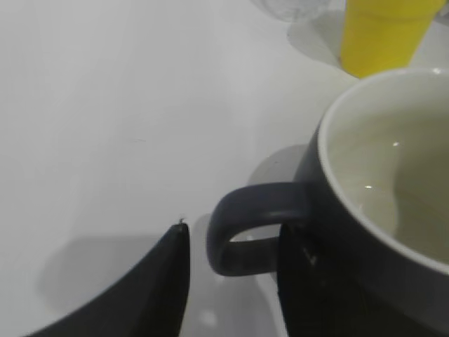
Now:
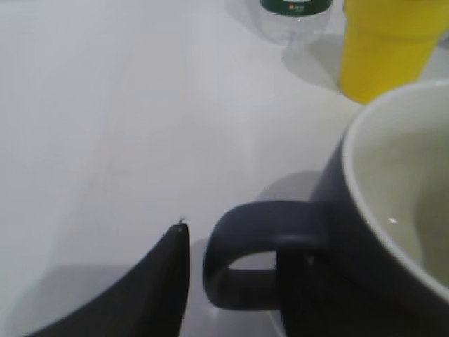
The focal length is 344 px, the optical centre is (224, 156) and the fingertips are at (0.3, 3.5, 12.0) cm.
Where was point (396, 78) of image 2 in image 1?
[391, 56]
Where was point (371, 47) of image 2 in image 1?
[367, 27]
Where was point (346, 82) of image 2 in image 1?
[346, 59]
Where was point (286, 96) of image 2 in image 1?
[289, 72]
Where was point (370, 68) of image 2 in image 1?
[367, 46]
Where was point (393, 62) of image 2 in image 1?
[388, 42]
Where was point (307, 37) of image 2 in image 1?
[312, 13]
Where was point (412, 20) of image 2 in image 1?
[404, 4]
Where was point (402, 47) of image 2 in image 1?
[396, 28]
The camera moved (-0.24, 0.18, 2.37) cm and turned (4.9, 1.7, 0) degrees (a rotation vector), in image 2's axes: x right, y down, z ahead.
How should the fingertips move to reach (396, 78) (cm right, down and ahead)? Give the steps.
Match in image 1: (391, 56)
Lens distortion: small
Corrected for the turn = (391, 56) rotated by (-4.9, -1.7, 0) degrees = (375, 88)
Shift in x = 375 − 396 = -21 px
Pixels from centre = 375 − 224 = 151 px
Depth = (focal length × move right − pixels from centre × move ahead) ÷ shift = (344 × (-0.24) − 151 × 2.37) ÷ (-21) = (-82.56 − 357.87) ÷ (-21) = -440.43 ÷ (-21) = 21.0 cm
Right of the camera = (x − centre x) × depth ÷ focal length = (396 − 224) × 21.0 ÷ 344 = 10.5 cm
Down from the camera = (y − centre y) × depth ÷ focal length = (78 − 156) × 21.0 ÷ 344 = -4.8 cm
From the fingertips = (right, down, depth) − fingertips = (10.5, -4.8, 21.0) − (0.3, 3.5, 12.0) = (10.2, -8.3, 9.0) cm
Would closing now pinch that exact spot? no
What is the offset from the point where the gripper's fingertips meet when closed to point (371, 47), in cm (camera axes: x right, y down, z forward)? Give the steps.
Match in image 1: (367, 27)
Lens distortion: small
Corrected for the turn = (367, 27) rotated by (-4.9, -1.7, 0) degrees = (351, 61)
Shift in x = 351 − 371 = -20 px
Pixels from centre = 351 − 224 = 127 px
Depth = (focal length × move right − pixels from centre × move ahead) ÷ shift = (344 × (-0.24) − 127 × 2.37) ÷ (-20) = (-82.56 − 300.99) ÷ (-20) = -383.55 ÷ (-20) = 19.2 cm
Right of the camera = (x − centre x) × depth ÷ focal length = (371 − 224) × 19.2 ÷ 344 = 8.2 cm
Down from the camera = (y − centre y) × depth ÷ focal length = (47 − 156) × 19.2 ÷ 344 = -6.1 cm
From the fingertips = (right, down, depth) − fingertips = (8.2, -6.1, 19.2) − (0.3, 3.5, 12.0) = (7.9, -9.6, 7.2) cm
Would closing now pinch that exact spot? no
